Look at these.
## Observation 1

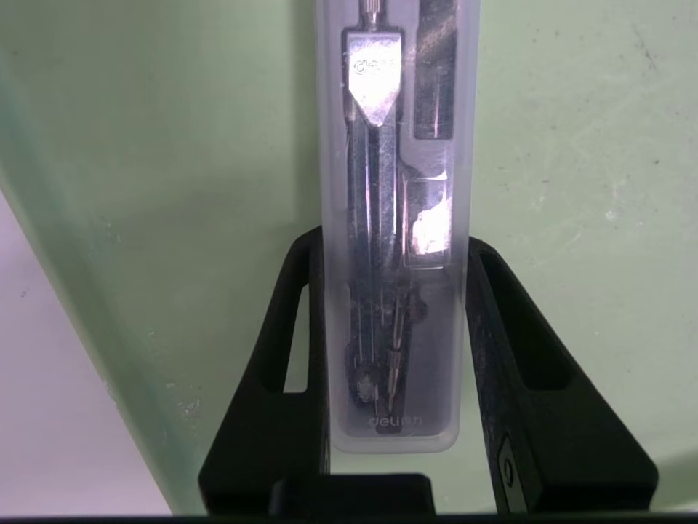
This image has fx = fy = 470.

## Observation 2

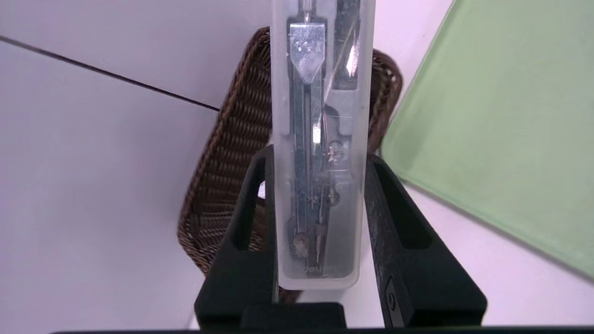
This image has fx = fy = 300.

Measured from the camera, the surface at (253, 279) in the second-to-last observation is 127 millimeters away.
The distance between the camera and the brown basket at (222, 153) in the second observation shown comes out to 380 millimeters.
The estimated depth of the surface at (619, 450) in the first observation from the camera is 80 millimeters.
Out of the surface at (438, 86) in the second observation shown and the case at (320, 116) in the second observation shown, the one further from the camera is the surface at (438, 86) in the second observation shown.
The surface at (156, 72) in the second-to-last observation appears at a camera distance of 115 millimeters.
